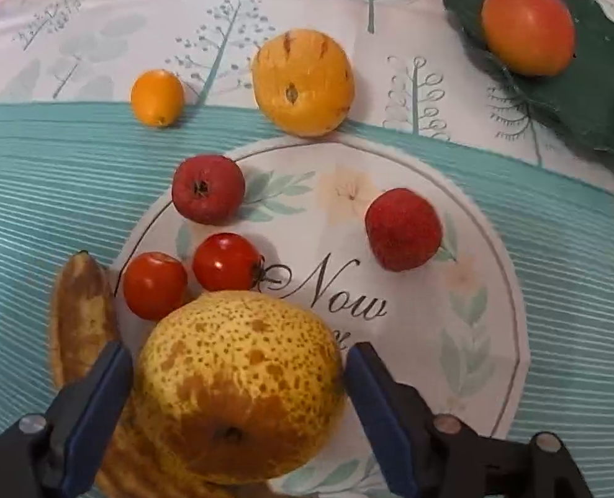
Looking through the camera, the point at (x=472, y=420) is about 5.5 in away.
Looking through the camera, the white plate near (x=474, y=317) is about 6.2 in away.
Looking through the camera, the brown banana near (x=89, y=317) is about 5.2 in away.
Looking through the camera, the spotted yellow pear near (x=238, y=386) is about 3.7 in away.
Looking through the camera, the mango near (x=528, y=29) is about 6.7 in away.
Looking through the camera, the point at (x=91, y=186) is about 7.4 in away.
